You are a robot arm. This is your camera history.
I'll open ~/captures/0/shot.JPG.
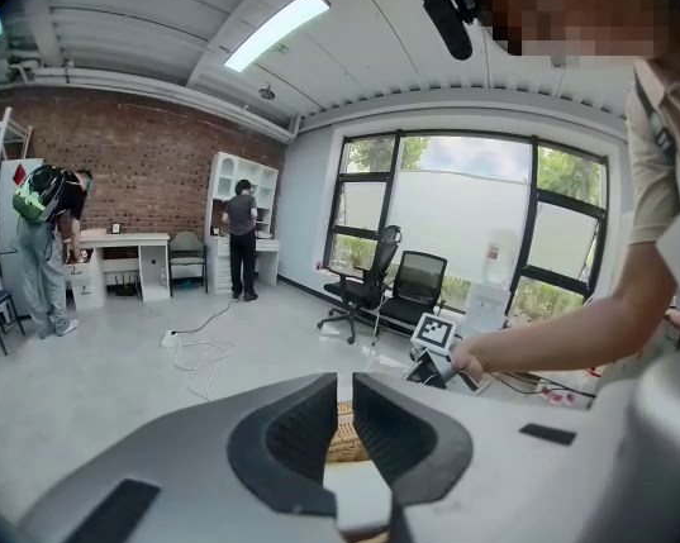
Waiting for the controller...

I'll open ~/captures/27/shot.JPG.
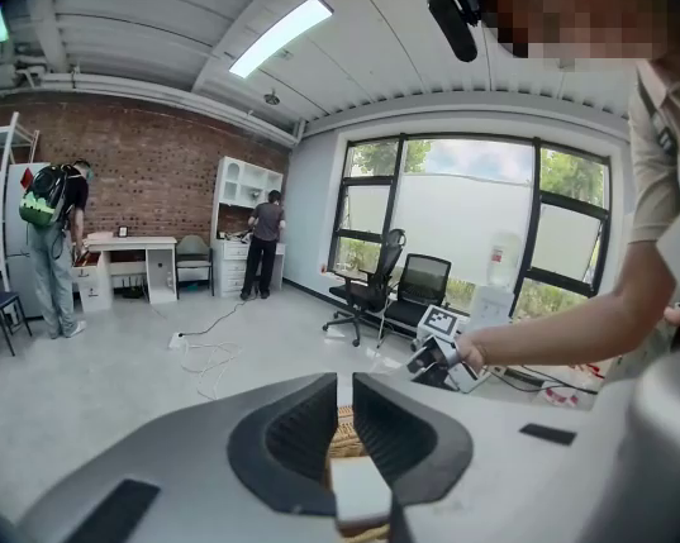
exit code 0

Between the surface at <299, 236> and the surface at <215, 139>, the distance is 203 centimetres.
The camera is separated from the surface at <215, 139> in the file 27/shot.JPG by 225 centimetres.
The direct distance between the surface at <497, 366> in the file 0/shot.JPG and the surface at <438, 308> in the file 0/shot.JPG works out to 197 centimetres.
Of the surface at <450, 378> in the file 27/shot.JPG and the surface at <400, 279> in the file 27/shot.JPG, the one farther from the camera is the surface at <400, 279> in the file 27/shot.JPG.
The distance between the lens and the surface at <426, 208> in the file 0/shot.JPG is 223 centimetres.
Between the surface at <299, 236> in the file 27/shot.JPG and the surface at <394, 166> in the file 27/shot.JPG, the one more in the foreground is the surface at <394, 166> in the file 27/shot.JPG.
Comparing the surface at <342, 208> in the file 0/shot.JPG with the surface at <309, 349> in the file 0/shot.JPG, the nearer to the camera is the surface at <309, 349> in the file 0/shot.JPG.
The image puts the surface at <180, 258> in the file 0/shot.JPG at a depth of 206 centimetres.
